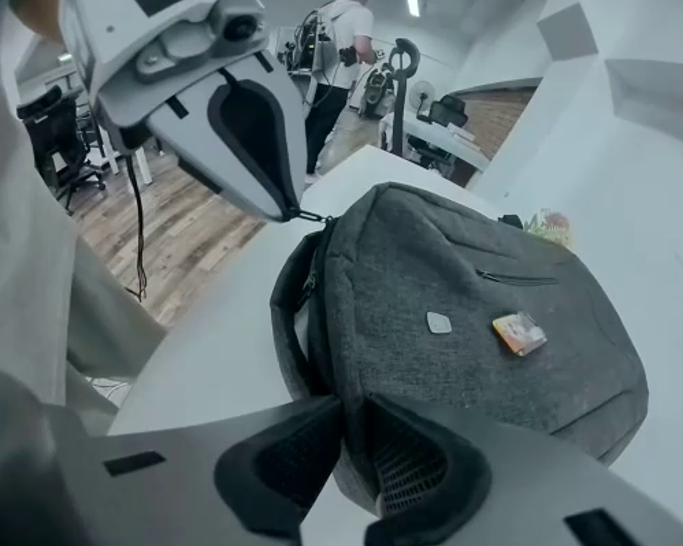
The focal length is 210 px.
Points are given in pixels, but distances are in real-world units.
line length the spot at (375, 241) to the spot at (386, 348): 83 millimetres
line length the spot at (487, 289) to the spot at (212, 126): 240 millimetres
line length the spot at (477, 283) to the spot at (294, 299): 156 millimetres
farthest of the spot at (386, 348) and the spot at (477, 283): The spot at (477, 283)
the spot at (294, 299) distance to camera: 141 millimetres
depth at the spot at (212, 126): 93 millimetres
